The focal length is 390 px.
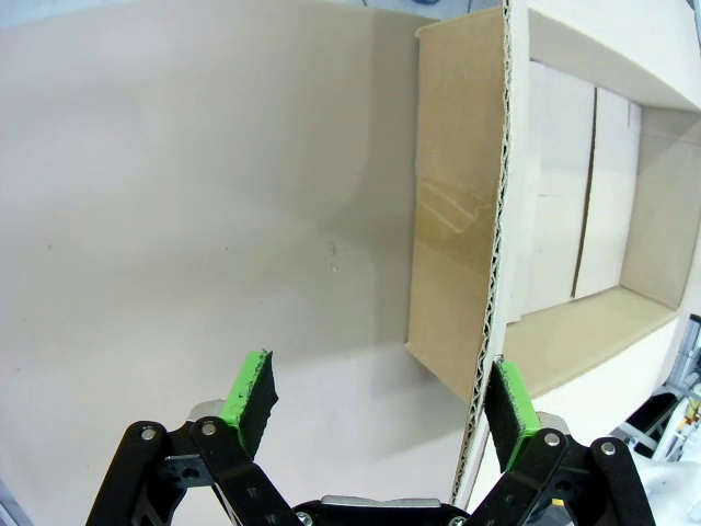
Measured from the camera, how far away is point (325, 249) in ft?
0.913

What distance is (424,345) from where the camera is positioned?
0.299 m

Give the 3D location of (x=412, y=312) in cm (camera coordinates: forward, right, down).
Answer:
(31.6, 4.3, 2.4)

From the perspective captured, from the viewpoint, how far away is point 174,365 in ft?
0.804

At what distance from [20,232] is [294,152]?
0.189 m

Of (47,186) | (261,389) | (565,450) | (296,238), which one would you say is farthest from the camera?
(296,238)

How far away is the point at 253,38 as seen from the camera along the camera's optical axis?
0.710 ft

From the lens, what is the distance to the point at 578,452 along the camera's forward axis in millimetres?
92

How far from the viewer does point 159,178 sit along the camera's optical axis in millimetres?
215

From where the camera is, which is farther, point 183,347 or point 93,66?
point 183,347

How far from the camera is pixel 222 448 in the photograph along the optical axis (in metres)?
0.089

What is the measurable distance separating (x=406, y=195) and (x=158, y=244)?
0.601 ft

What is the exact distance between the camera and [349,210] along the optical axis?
0.917 feet

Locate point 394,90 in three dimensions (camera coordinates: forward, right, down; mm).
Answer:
(271, 27, -144)

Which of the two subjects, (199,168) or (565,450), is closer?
(565,450)

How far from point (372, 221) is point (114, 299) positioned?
18.9 centimetres

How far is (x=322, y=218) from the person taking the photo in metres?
0.272

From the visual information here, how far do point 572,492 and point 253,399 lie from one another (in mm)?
102

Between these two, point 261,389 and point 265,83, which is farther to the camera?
point 265,83

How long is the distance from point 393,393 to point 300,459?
100 mm

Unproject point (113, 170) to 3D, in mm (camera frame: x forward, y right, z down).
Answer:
(200, -147, -68)

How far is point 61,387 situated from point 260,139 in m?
0.215

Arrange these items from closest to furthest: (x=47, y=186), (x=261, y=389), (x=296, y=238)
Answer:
(x=261, y=389)
(x=47, y=186)
(x=296, y=238)
